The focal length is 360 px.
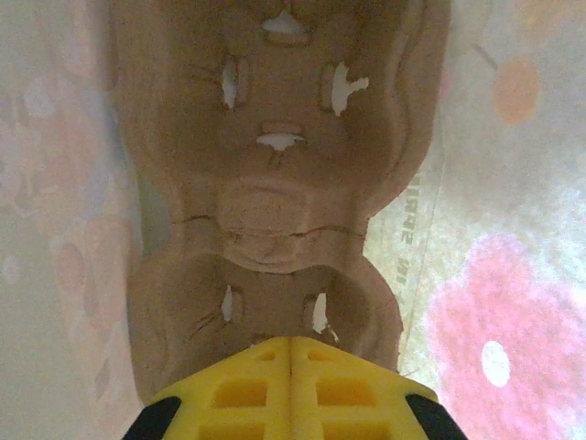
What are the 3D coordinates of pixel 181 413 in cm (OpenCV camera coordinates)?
(-1.7, 3.1, 5.8)

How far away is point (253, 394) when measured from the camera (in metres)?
0.071

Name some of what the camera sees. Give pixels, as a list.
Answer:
- brown cup carrier (275, 183)

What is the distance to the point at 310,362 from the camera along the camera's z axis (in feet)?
0.247

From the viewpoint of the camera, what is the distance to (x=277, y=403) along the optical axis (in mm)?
61

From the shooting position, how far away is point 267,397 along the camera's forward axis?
2.51 inches

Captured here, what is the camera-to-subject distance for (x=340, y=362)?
0.246 ft

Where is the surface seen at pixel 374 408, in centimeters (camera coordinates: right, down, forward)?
(1.4, 3.1, 5.9)

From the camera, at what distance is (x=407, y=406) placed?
0.059 m

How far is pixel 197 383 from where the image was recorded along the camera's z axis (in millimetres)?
67

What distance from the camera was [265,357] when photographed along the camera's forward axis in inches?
3.14
